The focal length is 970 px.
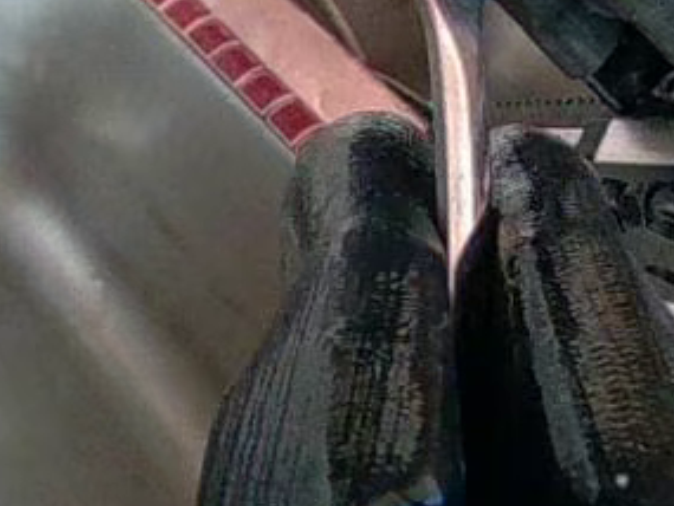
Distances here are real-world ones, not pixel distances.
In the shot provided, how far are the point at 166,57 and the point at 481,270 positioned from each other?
383mm

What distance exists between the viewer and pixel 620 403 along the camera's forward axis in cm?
6.1

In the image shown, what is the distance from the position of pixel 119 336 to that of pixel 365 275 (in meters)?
0.41

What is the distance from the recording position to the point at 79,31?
45.4cm

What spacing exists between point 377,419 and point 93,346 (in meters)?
0.42

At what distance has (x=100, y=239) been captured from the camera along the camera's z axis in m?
0.47

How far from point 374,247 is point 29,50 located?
0.43 meters

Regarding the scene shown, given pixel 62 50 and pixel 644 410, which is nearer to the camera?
pixel 644 410

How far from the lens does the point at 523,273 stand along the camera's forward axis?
7.1 cm

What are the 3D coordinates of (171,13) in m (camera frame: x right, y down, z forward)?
(-0.078, -0.113, 0.440)

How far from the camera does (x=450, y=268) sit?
7.9cm

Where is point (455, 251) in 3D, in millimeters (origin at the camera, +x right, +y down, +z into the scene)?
(10, 0, 81)

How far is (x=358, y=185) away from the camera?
8.2 centimetres

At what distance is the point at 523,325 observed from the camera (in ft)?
0.22

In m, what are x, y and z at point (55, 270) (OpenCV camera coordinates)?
(-0.138, 0.008, 0.477)

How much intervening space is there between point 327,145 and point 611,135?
0.186 ft

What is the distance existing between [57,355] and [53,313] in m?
0.02

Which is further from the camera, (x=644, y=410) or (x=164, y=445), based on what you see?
(x=164, y=445)

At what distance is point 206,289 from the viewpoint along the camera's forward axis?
0.45 m

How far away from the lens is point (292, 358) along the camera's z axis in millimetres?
64
